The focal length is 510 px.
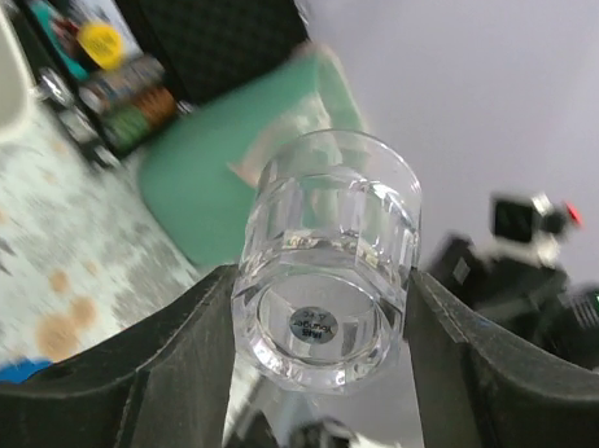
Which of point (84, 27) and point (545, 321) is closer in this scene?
point (545, 321)

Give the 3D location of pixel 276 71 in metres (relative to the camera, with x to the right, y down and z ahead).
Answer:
(-0.029, -0.202, 0.675)

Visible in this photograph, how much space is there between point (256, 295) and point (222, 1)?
2.166 ft

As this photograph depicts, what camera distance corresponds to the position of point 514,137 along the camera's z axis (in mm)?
728

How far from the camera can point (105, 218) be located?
57.8 centimetres

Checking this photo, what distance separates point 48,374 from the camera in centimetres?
7.6

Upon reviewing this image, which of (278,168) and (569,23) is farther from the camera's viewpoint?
(569,23)

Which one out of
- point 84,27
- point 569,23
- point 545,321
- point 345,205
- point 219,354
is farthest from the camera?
point 569,23

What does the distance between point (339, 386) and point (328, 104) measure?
632 mm

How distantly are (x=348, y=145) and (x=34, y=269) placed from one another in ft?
1.328

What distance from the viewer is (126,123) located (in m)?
0.589

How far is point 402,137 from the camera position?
76.8 cm

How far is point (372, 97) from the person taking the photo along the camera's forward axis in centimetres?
76.2

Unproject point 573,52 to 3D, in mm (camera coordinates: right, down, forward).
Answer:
(379, -237, 674)

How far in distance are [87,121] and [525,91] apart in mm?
575

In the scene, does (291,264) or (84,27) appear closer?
(291,264)

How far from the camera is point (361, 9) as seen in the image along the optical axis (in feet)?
2.396

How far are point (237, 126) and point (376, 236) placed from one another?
0.484m

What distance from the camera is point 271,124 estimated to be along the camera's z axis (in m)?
0.546

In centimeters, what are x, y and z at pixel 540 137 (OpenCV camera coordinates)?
(35.1, -12.6, 71.9)

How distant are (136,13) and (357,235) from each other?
0.672 metres

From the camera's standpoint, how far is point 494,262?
1.338 feet

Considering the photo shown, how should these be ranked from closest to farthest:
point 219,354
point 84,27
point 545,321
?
point 219,354 → point 545,321 → point 84,27
